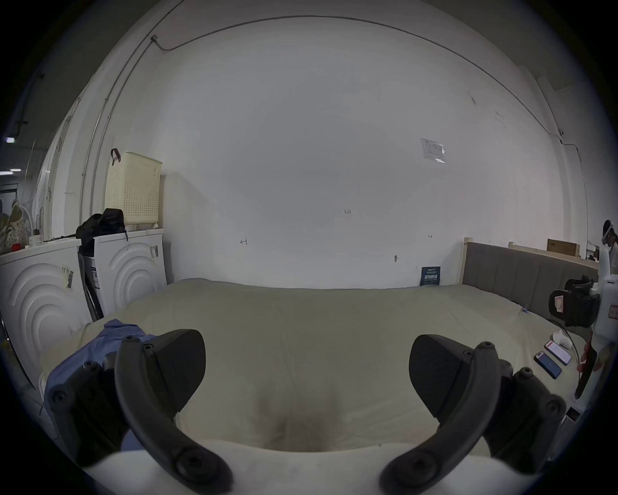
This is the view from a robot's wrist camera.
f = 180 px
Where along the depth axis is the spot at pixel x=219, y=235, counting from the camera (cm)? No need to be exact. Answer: 109 centimetres
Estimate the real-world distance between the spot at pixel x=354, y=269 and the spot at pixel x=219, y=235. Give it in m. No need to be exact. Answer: 0.89 metres
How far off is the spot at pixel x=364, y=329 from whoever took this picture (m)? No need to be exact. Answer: 0.60 metres
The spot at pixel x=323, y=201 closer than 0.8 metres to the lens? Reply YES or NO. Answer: NO
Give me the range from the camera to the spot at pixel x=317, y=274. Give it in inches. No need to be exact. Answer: 44 inches
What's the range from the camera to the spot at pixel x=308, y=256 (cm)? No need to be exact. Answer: 110 centimetres
